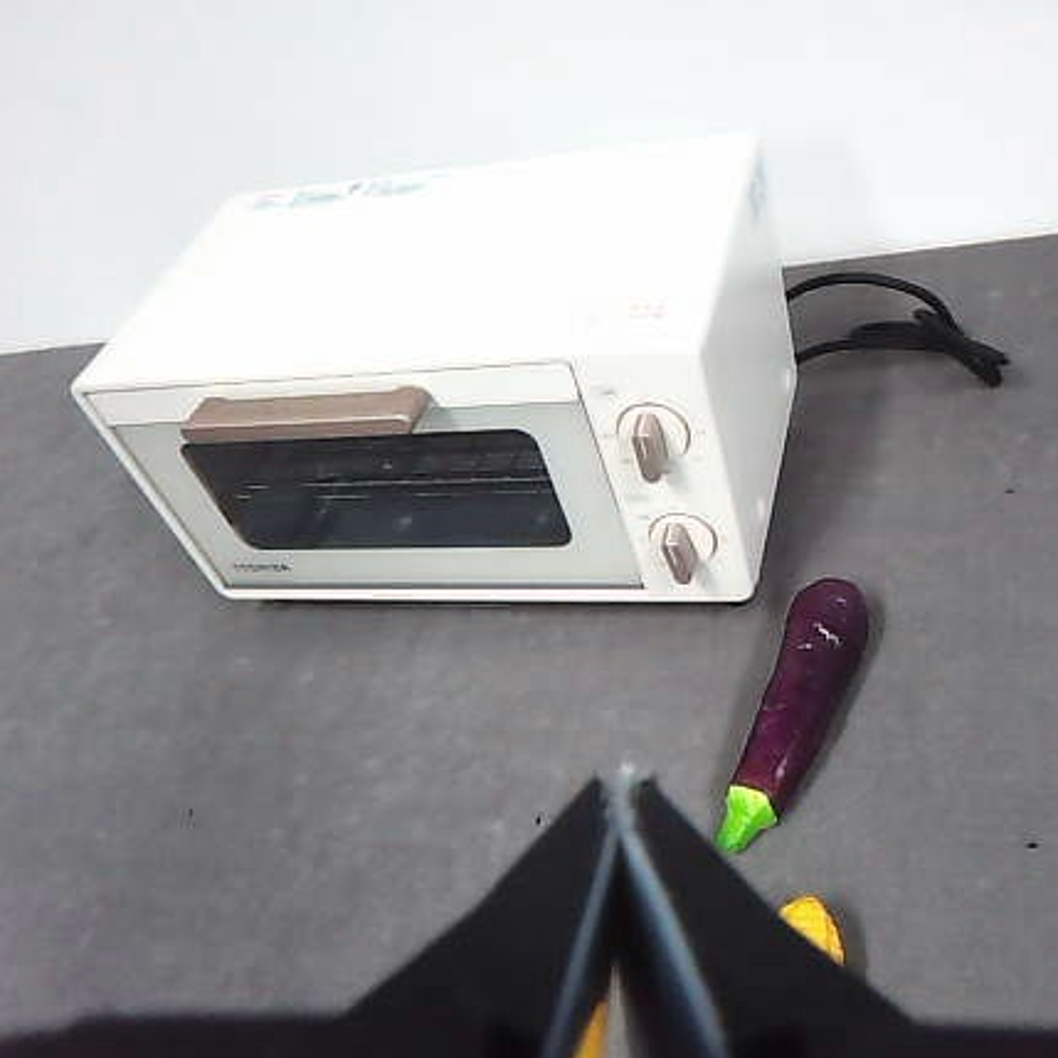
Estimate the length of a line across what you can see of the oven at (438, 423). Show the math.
True size ≈ 26.4 cm
Edges: (409, 175), (460, 599)
Size in pixels = sqrt((460 - 409)^2 + (599 - 175)^2) = 427 px
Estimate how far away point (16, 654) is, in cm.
78.1
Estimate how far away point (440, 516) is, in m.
0.67
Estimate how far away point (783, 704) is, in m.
0.57
